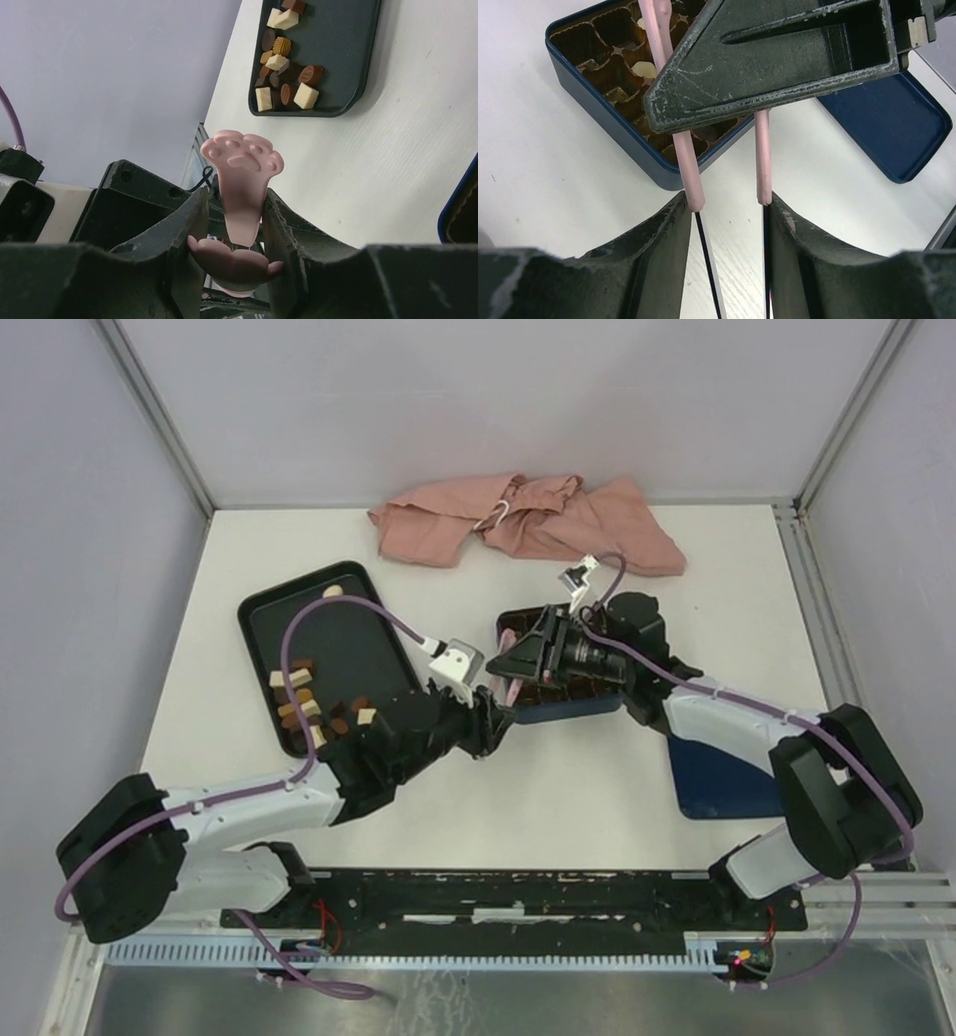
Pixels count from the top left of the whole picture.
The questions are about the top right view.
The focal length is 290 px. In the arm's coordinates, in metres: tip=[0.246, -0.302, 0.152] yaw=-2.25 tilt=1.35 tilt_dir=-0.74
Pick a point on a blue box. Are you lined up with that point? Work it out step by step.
Blue box: at (607, 119)
Going straight down, the gripper lands at: (726, 196)
Gap right in the image: about -0.085 m
Gap up in the image: about 0.099 m
Image right, in the arm's axes = (cos(yaw), sin(yaw)) = (cos(-2.25), sin(-2.25)) = (-0.628, -0.778)
Image up, in the arm's axes = (-sin(yaw), cos(yaw)) = (0.778, -0.628)
Move = gap right * image right + gap up * image up = -0.085 * (-0.628, -0.778) + 0.099 * (0.778, -0.628) = (0.130, 0.004) m
Goal = tip + move = (0.246, -0.302) + (0.130, 0.004) = (0.376, -0.298) m
Length of the move = sqrt(0.130^2 + 0.004^2) = 0.130 m
Lined up (within 0.02 m)? 0.130 >= 0.02, so no
